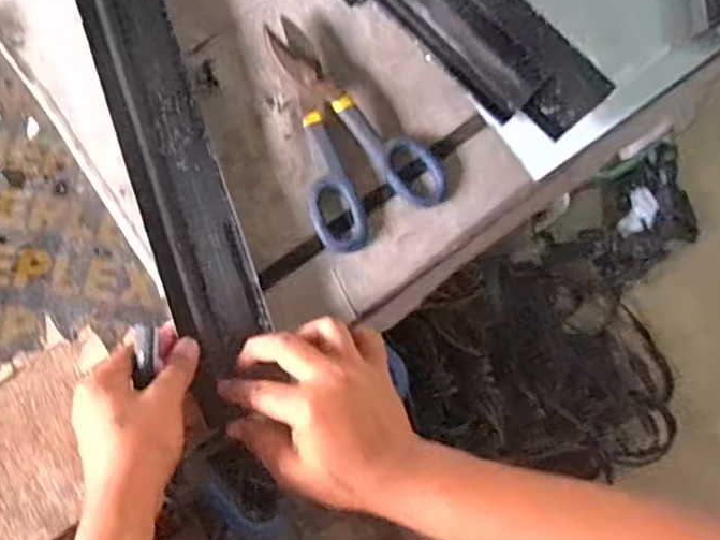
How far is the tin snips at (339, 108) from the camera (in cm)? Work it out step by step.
Edges: (264, 35), (370, 224)
Physical size ≈ 17.6 cm
Size in pixels = √((370 - 264)² + (224 - 35)²) = 217 px
Focal length ≈ 700 px
Distance from the camera = focal length · physical size / size in pixels = 700 · 17.6 / 217 = 56.8 cm
